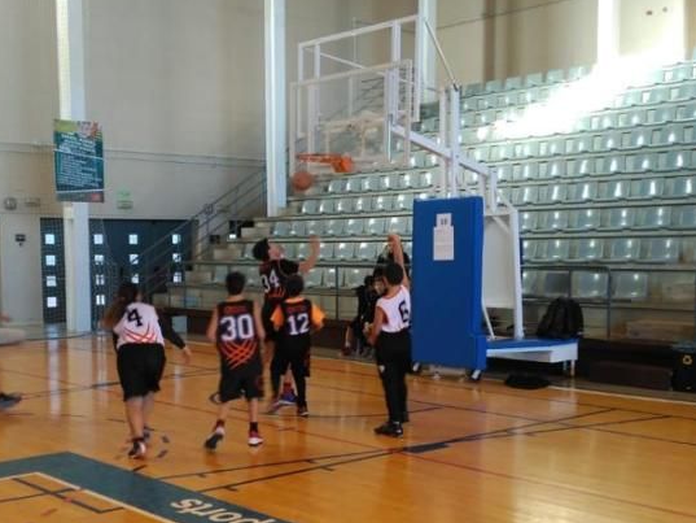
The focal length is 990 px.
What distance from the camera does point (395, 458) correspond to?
7.74 meters

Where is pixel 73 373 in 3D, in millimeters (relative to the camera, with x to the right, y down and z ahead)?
(-3594, 1452, 12645)

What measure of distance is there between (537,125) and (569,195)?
10.3 ft

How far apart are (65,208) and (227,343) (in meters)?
11.0

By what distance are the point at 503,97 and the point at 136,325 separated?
13819 mm

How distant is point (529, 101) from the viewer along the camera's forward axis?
19.3 meters

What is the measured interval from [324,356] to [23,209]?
7552mm

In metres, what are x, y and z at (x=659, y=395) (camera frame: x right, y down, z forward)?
(3.36, 1.46, 10.98)

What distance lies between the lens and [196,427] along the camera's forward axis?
895cm

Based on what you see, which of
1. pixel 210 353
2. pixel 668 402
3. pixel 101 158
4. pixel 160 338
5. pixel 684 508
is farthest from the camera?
pixel 101 158

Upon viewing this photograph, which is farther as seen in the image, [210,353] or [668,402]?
[210,353]

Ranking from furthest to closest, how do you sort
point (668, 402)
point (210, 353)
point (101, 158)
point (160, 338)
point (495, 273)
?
point (101, 158) → point (210, 353) → point (495, 273) → point (668, 402) → point (160, 338)

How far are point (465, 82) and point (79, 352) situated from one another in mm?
11638

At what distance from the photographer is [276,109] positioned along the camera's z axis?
19.3 meters

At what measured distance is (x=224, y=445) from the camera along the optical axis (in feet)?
26.5

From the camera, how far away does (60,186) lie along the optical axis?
17.2 metres

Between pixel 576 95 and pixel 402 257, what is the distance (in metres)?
9.01

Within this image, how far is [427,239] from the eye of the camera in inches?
427

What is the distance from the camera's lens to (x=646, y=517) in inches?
243

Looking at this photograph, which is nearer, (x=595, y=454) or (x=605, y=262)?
(x=595, y=454)

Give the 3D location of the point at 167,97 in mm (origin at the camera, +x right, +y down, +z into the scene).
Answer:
(-3792, -3423, 20846)

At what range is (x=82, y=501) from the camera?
632 cm

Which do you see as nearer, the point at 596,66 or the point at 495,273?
the point at 495,273
